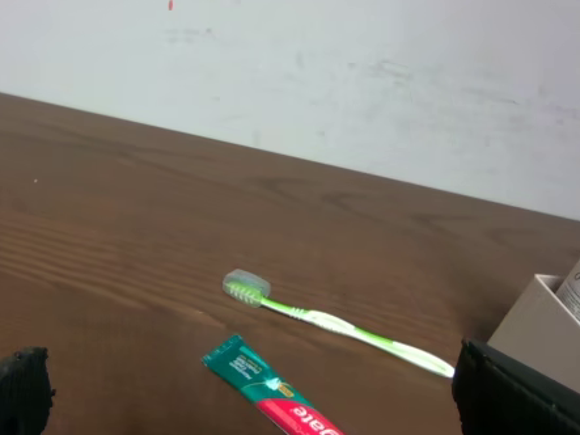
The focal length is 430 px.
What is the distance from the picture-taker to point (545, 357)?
29.0 centimetres

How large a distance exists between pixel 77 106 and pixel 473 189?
595mm

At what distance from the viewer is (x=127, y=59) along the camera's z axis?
56.7 cm

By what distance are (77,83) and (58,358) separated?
46.1 centimetres

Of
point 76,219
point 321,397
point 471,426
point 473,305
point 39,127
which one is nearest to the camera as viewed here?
point 471,426

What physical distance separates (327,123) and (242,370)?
403 millimetres

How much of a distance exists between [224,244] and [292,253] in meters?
0.07

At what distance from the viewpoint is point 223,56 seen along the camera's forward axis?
0.56 meters

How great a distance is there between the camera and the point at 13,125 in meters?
0.53

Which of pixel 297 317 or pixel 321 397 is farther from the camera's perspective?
pixel 297 317

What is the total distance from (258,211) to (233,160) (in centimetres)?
12.9

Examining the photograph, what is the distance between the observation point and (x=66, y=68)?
0.58 m

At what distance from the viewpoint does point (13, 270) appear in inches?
12.49

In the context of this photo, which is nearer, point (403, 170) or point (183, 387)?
point (183, 387)

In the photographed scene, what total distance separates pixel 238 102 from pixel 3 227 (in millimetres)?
345

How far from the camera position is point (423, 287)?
42.9cm

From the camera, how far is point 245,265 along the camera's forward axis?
15.49 inches

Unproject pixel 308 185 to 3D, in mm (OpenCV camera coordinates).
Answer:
(22, -42, 560)

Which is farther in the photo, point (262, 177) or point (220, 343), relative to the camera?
point (262, 177)

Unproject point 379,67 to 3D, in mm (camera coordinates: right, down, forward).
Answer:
(113, -193, 561)

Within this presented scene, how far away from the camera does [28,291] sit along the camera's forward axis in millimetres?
304

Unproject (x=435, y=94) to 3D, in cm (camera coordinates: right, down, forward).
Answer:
(18.7, -16.0, 57.6)

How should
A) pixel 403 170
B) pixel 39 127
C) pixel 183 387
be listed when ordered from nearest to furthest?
pixel 183 387
pixel 39 127
pixel 403 170
